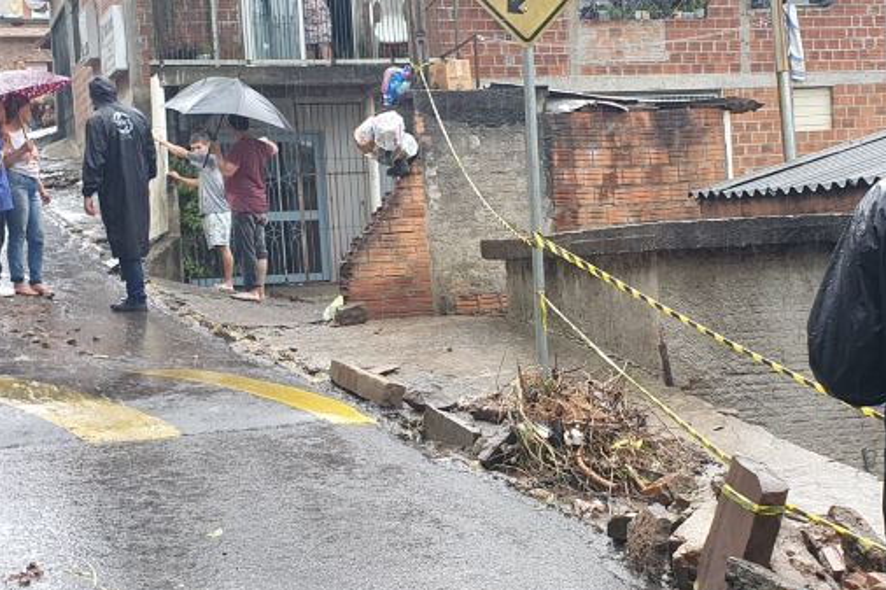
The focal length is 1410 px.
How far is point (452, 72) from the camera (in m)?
12.73
